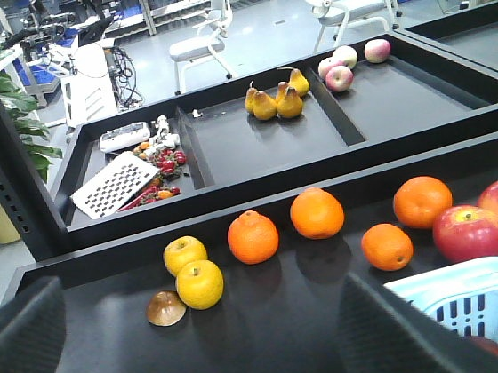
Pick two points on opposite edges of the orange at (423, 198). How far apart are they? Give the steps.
Actual size: about 9.3 cm
Endpoints: (402, 222), (440, 180)
Size in the image = sqrt((440 - 402)^2 + (222 - 180)^2) = 57 px
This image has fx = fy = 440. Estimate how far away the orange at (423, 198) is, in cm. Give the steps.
Distance = focal length * actual size / size in the image = 440 * 9.3 / 57 = 71.8 cm
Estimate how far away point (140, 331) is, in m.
0.745
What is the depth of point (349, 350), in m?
0.116
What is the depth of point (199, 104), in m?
1.545
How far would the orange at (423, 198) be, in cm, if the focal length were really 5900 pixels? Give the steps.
Distance = focal length * actual size / size in the image = 5900 * 9.3 / 57 = 962.6 cm
